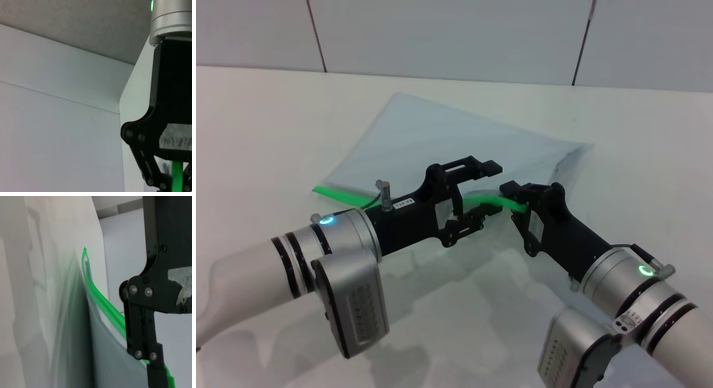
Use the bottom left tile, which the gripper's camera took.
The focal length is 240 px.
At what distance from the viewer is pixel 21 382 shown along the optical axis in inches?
6.41

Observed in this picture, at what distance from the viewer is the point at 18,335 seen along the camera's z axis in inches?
6.57

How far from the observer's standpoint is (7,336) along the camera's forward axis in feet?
0.508

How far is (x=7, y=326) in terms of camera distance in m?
0.157

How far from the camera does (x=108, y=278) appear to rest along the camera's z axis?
0.653 meters

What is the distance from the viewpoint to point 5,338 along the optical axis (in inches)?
6.04
